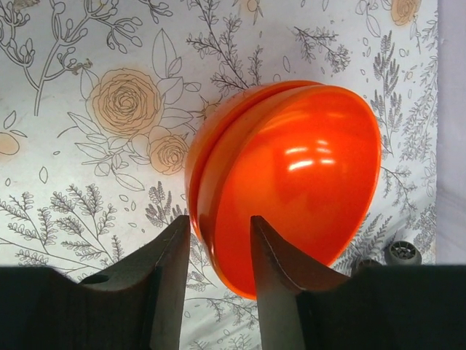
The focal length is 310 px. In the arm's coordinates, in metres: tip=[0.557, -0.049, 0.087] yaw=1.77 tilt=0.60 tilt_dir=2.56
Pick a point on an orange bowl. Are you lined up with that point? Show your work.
Orange bowl: at (283, 162)
Going straight down, the gripper lands at: (177, 164)
Gap right in the picture ≈ 0.058 m
Gap up in the picture ≈ 0.005 m
Picture right, in the arm's axes = (cos(yaw), sin(yaw)) = (cos(1.77), sin(1.77)) = (-0.198, 0.980)
Picture up, in the arm's axes = (-sin(yaw), cos(yaw)) = (-0.980, -0.198)
Move = gap right × picture right + gap up × picture up = 0.058 × (-0.198, 0.980) + 0.005 × (-0.980, -0.198) = (-0.016, 0.056) m
Goal = tip + move = (0.557, -0.049) + (-0.016, 0.056) = (0.541, 0.007) m
Length of the move = √((-0.016)² + 0.056²) = 0.058 m
Lined up (within 0.02 m)? 0.058 ≥ 0.02, so no
